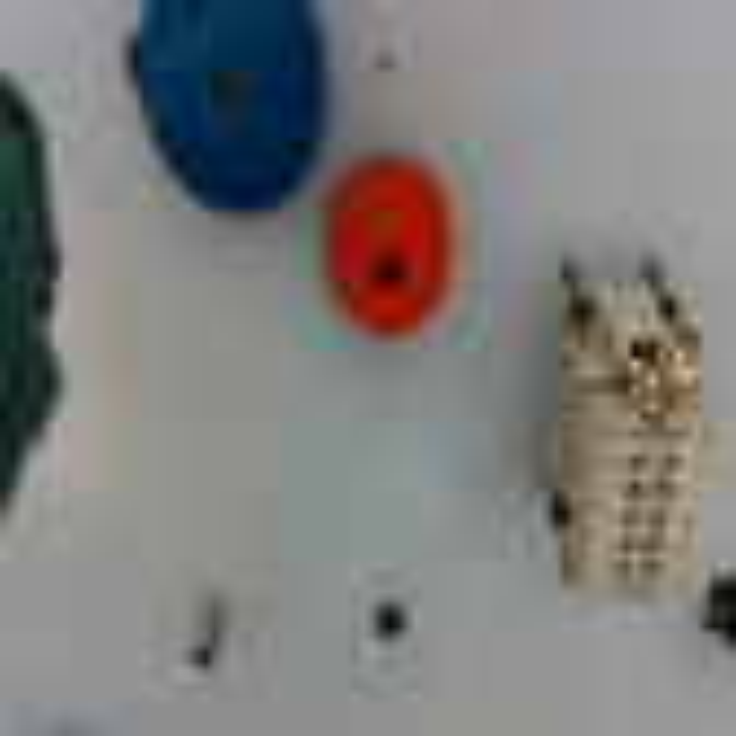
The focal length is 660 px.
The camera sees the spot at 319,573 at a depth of 35 cm.
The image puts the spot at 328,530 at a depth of 34 cm.
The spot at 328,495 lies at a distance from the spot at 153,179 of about 18 cm.
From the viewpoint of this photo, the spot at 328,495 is 33 cm away.
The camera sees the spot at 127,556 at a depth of 36 cm.
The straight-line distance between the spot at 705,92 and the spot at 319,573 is 31 cm.
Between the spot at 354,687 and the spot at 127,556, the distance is 16 cm.
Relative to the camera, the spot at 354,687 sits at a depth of 38 cm.
